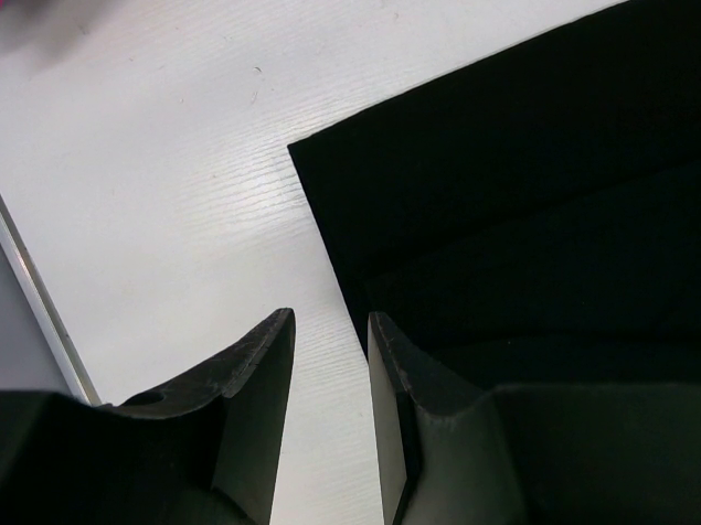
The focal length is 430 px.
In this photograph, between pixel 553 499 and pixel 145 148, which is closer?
pixel 553 499

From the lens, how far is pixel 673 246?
283mm

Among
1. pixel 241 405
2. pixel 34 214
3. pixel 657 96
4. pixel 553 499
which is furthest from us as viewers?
pixel 34 214

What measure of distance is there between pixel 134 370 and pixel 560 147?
330mm

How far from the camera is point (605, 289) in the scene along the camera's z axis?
288mm

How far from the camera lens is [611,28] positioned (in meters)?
0.262

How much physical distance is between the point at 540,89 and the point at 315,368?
0.772 feet

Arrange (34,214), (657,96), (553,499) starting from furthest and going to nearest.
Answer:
1. (34,214)
2. (657,96)
3. (553,499)

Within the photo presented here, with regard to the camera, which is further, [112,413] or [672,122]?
[672,122]

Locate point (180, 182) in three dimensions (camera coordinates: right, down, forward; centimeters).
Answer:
(-11.3, -5.3, 28.6)

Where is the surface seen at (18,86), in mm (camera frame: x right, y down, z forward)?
(-217, -115, 278)

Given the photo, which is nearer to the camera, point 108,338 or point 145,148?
point 145,148

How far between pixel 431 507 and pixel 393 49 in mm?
267

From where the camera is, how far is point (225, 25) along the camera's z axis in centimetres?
26.9

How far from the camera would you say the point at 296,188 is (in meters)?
0.285

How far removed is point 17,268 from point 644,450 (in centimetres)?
37.6

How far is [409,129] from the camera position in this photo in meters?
0.275

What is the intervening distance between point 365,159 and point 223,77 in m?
0.104

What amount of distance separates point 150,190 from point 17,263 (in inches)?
4.54

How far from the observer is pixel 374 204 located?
283 mm

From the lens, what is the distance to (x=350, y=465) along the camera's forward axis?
12.51 inches

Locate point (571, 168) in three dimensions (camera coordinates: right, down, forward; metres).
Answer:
(0.141, -0.060, 0.276)

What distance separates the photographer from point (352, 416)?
12.25 inches
